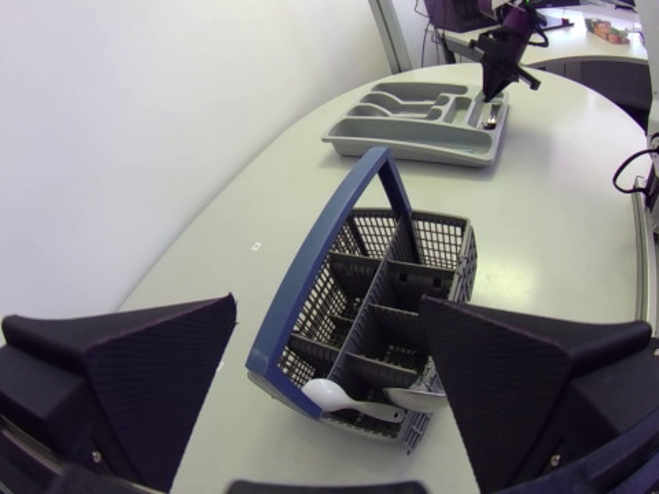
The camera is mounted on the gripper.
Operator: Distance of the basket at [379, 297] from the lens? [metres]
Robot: Looks like 0.293 m.
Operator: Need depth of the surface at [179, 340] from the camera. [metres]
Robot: 0.069 m or so.
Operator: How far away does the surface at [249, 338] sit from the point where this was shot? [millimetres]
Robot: I'd say 440 mm.
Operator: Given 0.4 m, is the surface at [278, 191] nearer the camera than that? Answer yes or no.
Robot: no
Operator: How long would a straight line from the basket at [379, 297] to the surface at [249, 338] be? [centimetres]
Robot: Close to 23.9 cm.
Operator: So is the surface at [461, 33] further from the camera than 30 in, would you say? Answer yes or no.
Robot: yes
